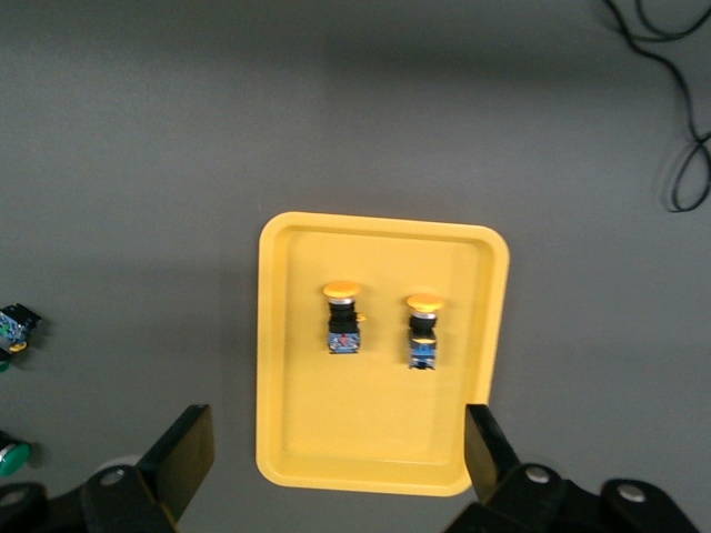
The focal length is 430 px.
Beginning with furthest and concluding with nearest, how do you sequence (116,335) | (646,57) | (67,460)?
(67,460) > (116,335) > (646,57)

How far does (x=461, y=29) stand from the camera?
438 millimetres

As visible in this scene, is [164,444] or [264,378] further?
[264,378]

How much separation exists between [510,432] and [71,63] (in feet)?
2.157

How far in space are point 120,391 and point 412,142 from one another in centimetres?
46.4

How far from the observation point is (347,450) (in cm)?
54.4

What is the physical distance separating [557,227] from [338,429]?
1.167ft

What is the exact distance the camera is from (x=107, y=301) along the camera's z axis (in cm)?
50.8

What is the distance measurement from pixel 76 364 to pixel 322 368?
306 millimetres

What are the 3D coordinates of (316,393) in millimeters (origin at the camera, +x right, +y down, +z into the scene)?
(-52, 154, 528)

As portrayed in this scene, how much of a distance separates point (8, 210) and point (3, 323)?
5.10 inches

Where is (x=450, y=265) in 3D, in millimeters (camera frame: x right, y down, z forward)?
(105, -3, 490)

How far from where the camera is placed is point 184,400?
53.5cm

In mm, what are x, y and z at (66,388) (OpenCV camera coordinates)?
(-366, 150, 533)

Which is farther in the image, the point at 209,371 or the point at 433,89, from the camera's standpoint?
the point at 209,371

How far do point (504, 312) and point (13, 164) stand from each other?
1.907 ft

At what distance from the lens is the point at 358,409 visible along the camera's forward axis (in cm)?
53.2

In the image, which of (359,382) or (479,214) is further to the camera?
(359,382)

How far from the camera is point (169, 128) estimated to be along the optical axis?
464mm

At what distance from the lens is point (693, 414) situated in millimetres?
528

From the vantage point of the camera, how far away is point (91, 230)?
0.489 metres

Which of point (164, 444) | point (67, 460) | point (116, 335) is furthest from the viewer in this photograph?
point (67, 460)

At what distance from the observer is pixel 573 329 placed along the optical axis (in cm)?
50.6
